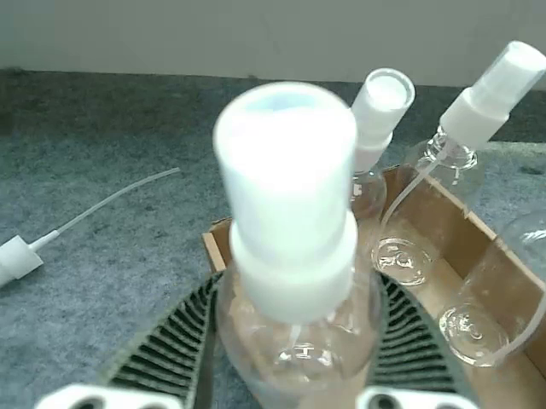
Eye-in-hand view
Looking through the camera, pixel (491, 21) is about 14 inches away.
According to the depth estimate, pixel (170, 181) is 12 inches from the camera.
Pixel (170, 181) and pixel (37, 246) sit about 4 inches from each other.
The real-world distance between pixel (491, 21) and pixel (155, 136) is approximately 13 inches.
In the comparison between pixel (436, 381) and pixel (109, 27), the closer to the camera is pixel (436, 381).
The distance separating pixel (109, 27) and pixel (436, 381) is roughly 16 inches.
